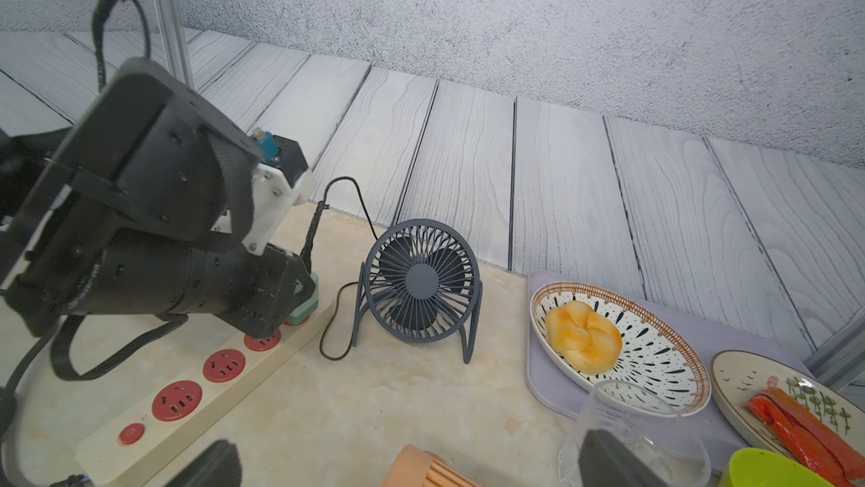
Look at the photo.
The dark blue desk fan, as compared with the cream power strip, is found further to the right in the image.
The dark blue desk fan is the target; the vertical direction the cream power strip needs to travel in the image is up.
